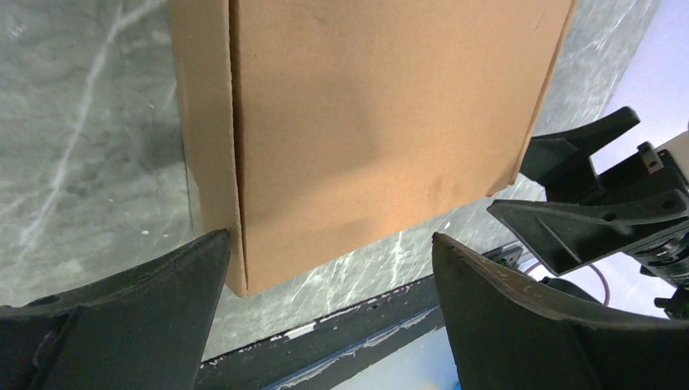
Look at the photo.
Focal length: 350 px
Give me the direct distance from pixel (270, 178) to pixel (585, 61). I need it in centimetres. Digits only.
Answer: 51.8
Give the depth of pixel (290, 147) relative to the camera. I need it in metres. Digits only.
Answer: 0.141
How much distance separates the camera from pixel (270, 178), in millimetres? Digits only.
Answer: 141
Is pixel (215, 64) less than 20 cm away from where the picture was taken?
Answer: yes
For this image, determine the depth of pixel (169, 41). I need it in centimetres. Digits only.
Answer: 15.5
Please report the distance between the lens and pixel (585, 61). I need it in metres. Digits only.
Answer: 0.471
